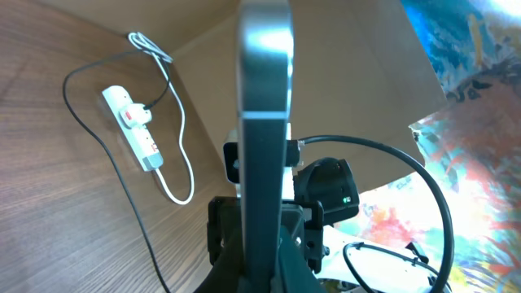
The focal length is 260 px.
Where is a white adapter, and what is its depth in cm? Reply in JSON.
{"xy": [133, 116], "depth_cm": 55.5}
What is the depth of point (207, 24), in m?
0.912
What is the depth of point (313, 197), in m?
0.291
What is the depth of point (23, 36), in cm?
45.4
